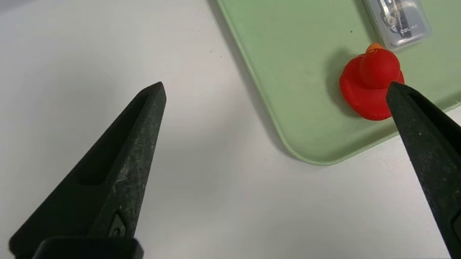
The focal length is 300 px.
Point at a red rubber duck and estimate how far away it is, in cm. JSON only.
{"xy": [373, 69], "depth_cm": 19.9}
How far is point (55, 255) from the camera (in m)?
0.057
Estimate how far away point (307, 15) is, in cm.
24.4
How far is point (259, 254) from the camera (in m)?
0.229
